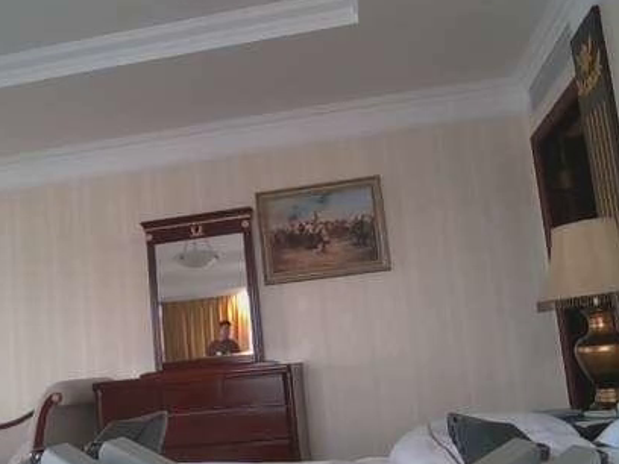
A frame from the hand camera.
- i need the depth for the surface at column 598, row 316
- approx. 7.2 feet
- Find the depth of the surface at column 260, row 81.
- approx. 10.9 feet
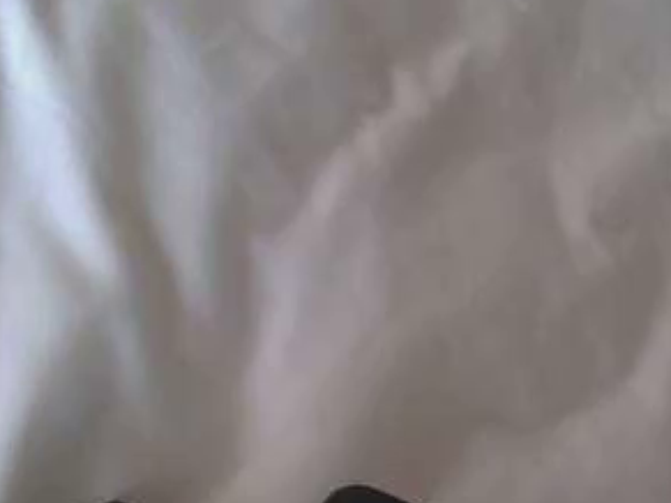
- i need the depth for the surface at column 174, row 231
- approx. 1.1 feet
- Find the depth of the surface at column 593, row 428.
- approx. 1.2 feet
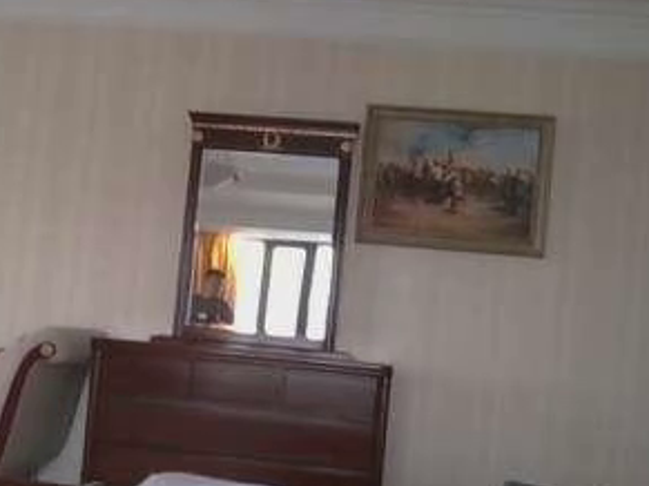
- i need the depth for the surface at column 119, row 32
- approx. 12.4 feet
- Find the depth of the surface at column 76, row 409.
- approx. 10.9 feet
